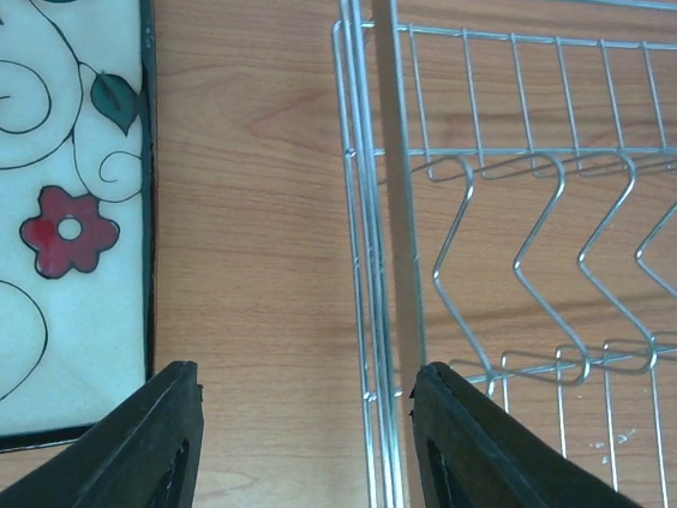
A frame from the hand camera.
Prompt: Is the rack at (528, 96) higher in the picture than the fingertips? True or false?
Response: true

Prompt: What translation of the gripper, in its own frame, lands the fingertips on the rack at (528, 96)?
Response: right 13.0 cm, up 2.3 cm and forward 21.0 cm

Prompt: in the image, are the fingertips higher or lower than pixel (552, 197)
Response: lower

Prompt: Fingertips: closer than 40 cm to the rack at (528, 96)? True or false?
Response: true

